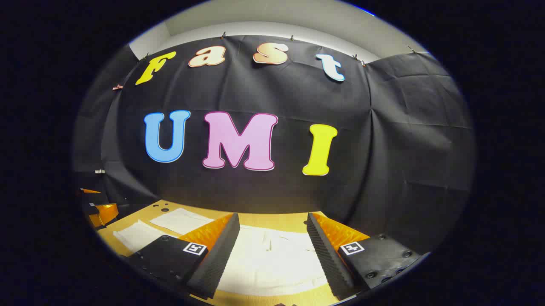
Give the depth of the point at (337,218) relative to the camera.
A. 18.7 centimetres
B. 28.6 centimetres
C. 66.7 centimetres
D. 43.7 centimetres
C. 66.7 centimetres
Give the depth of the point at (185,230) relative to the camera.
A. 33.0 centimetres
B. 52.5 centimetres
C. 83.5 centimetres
A. 33.0 centimetres
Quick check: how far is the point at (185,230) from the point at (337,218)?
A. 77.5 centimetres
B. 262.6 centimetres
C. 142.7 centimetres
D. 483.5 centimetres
A. 77.5 centimetres
